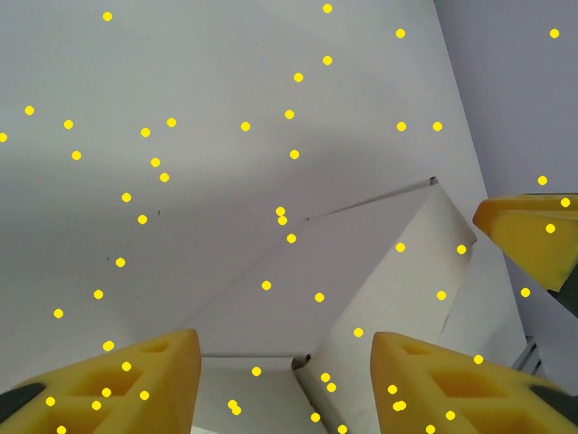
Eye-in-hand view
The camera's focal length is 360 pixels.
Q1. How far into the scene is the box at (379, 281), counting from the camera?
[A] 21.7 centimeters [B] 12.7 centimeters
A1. [B] 12.7 centimeters

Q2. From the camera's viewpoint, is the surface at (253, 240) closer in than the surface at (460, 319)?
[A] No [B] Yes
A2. [B] Yes

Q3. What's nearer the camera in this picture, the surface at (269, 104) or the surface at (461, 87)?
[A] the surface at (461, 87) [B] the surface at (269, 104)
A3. [B] the surface at (269, 104)

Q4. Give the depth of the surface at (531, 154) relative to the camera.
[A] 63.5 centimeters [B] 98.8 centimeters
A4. [A] 63.5 centimeters

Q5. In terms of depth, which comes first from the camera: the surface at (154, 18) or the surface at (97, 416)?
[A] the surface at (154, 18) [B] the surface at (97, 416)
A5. [B] the surface at (97, 416)

